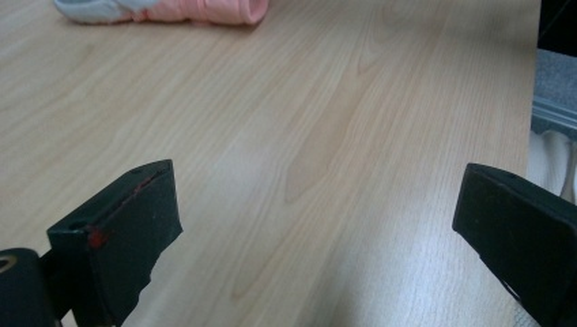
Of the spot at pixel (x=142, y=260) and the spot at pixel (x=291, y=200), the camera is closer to the spot at pixel (x=142, y=260).
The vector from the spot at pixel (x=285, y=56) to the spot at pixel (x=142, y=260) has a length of 21.4 cm.
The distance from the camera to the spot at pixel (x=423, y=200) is 17.7 cm.
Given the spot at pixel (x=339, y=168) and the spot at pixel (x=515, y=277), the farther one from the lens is the spot at pixel (x=339, y=168).
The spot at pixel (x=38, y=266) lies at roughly 5.4 cm from the camera.
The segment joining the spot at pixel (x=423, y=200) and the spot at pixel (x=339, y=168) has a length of 5.4 cm.
